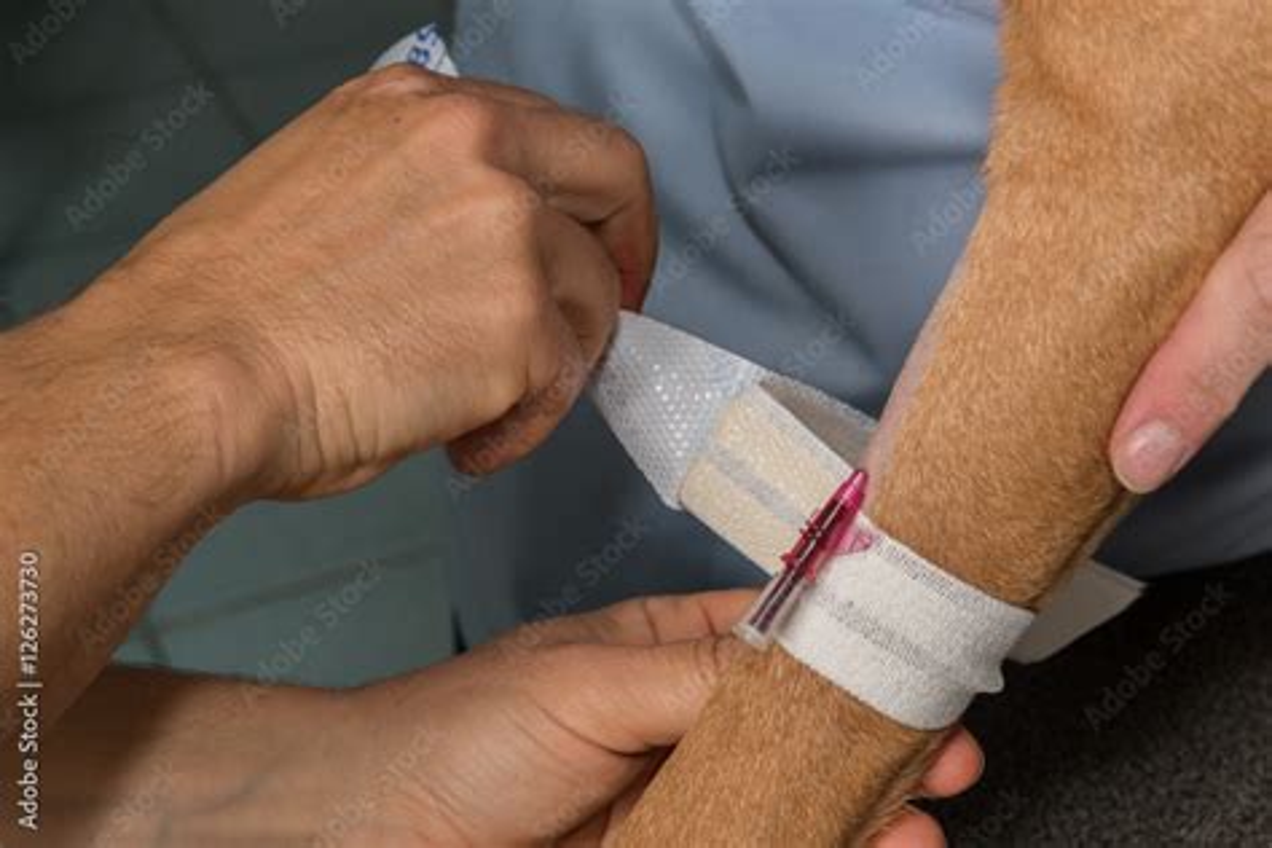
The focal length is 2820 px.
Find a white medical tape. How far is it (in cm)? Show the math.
Location: (779, 484)
Opposite edges: (377, 65), (999, 688)
Apparent size = √((999 − 377)² + (688 − 65)²) = 880 px
Physical size ≈ 20.0 cm
Depth = focal length × physical size / apparent size = 2820 × 20.0 / 880 = 64.1 cm
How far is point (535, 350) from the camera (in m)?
0.65
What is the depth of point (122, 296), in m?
0.63
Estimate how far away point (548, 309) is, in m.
0.65
